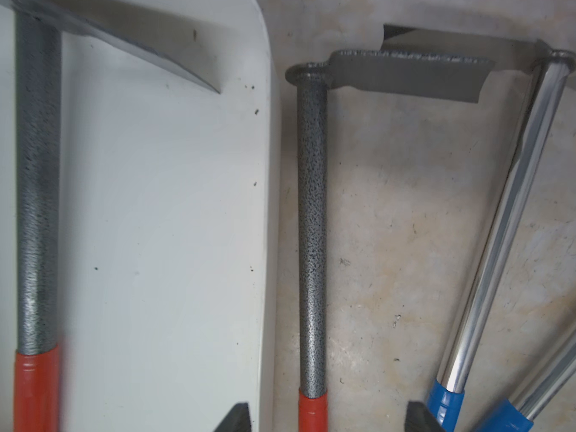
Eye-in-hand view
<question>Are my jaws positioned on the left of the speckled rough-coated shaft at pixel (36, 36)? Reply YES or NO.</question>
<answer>NO</answer>
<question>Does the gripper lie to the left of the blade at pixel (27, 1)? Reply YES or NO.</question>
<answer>NO</answer>
